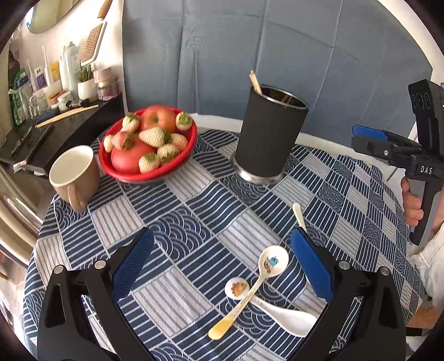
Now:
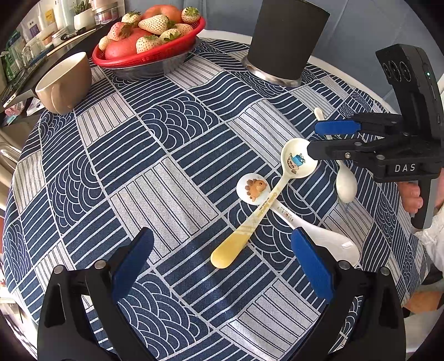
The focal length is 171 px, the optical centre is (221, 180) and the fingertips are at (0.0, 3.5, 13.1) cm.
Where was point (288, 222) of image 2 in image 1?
[262, 308]
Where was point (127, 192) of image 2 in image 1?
[146, 290]
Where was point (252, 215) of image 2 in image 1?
[236, 307]
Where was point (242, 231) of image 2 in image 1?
[229, 317]
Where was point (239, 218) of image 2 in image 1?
[227, 309]
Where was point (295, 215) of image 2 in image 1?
[268, 304]
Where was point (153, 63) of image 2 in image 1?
[154, 179]
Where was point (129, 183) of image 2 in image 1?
[147, 284]
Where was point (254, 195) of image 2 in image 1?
[237, 293]
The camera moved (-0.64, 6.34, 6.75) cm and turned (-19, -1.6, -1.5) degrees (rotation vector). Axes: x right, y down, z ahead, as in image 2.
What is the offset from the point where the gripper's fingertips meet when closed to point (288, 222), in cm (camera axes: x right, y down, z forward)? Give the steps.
In image 1: (262, 308)
Lens distortion: too large to triangulate
Estimated depth ≈ 14.3 cm
Right of the camera ≈ 6.1 cm
Down from the camera ≈ 3.7 cm
Offset = (right, down, depth) - fingertips = (6.1, 3.7, 14.3) - (0.0, 3.5, 13.1) = (6.1, 0.2, 1.2) cm
Between the fingers? no
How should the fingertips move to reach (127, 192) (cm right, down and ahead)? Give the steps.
In image 1: (146, 290)
Lens distortion: too large to triangulate
Estimated depth ≈ 13.9 cm
Right of the camera ≈ -8.5 cm
Down from the camera ≈ 1.0 cm
Offset = (right, down, depth) - fingertips = (-8.5, 1.0, 13.9) - (0.0, 3.5, 13.1) = (-8.5, -2.5, 0.8) cm
Between the fingers? no
